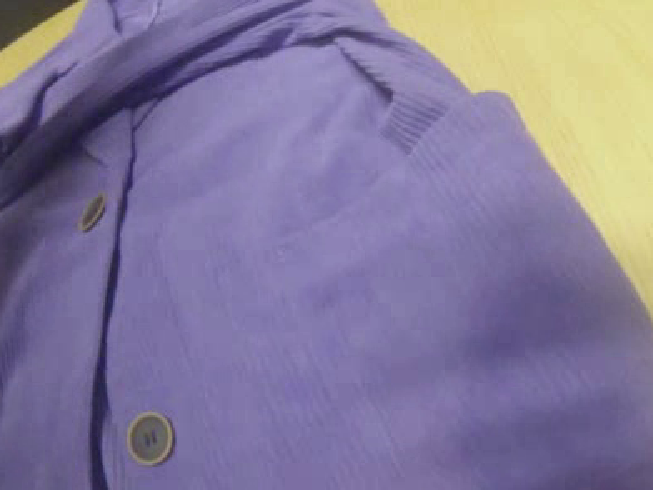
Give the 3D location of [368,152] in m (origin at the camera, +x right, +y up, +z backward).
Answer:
(0.015, 0.039, -0.198)

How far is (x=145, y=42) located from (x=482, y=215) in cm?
24.3

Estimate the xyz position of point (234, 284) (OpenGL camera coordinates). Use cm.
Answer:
(-3.3, -1.5, -18.8)

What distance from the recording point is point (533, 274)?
0.133 meters

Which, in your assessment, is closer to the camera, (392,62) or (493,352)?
(493,352)

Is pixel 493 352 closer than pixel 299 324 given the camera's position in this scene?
Yes

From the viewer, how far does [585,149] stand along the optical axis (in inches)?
6.59

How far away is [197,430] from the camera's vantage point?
0.161m

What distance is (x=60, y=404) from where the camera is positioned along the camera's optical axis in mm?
193

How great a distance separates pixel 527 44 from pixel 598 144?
79 millimetres

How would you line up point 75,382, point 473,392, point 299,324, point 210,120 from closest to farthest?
point 473,392
point 299,324
point 75,382
point 210,120

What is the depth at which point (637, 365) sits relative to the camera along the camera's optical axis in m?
0.112

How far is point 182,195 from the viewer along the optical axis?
0.230 metres

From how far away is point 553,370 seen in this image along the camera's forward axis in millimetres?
121

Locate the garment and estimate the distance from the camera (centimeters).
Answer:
[299, 307], 17.0 centimeters

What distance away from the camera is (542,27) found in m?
0.218

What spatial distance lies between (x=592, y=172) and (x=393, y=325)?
0.088 metres

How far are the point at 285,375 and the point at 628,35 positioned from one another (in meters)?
0.214
